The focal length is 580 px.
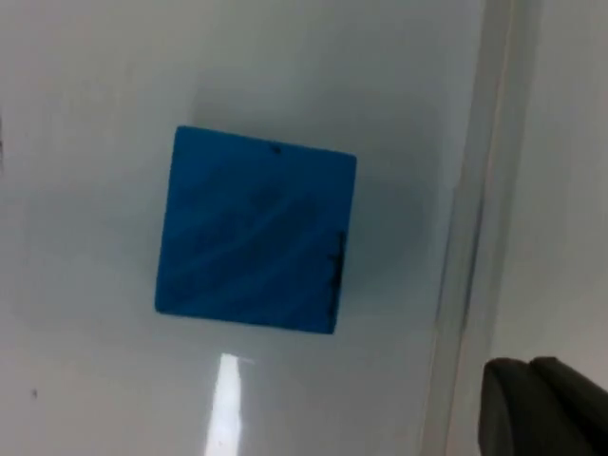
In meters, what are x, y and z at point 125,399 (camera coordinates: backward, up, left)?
(-0.204, -0.054, 0.062)

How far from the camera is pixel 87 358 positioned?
0.666 ft

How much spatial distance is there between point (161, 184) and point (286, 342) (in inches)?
2.82

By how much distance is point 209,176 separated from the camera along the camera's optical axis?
0.15 meters

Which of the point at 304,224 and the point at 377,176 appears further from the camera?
the point at 377,176

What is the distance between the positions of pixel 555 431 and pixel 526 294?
13.8 centimetres

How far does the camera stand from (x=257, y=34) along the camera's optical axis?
208 mm

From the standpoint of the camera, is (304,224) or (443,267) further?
(443,267)

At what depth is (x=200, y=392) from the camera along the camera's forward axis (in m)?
0.21

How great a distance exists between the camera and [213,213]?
0.507ft

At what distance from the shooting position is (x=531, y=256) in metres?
0.22

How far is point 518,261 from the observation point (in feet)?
0.72

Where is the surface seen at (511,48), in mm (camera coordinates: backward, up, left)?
(-218, 73, -78)

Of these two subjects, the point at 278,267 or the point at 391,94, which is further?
the point at 391,94

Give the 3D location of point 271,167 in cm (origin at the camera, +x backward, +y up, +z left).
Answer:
(-15.6, 2.1, 0.9)

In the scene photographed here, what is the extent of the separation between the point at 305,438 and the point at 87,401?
0.254 feet

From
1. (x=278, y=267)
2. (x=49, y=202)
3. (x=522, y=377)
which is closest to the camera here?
(x=522, y=377)

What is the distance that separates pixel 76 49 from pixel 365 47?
10.2 centimetres

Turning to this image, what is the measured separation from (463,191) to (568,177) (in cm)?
4.2

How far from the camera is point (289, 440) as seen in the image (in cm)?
20.8

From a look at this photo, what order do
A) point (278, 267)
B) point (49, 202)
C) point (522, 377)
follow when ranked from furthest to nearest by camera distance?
point (49, 202) > point (278, 267) > point (522, 377)

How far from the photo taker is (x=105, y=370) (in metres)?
0.20

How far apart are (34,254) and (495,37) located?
18.2cm
